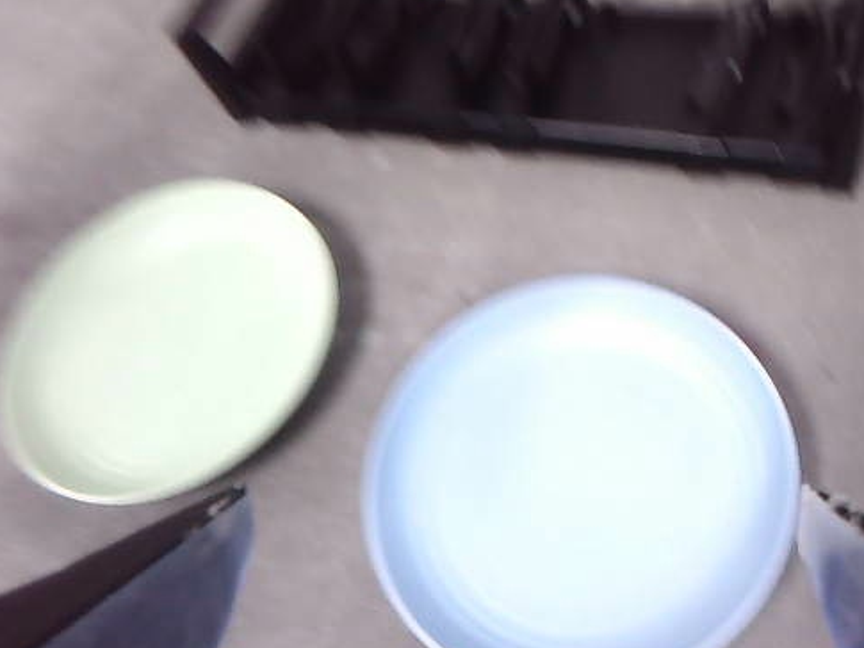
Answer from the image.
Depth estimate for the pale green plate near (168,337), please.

about 47.4 centimeters

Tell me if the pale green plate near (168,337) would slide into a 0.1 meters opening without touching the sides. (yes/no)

no

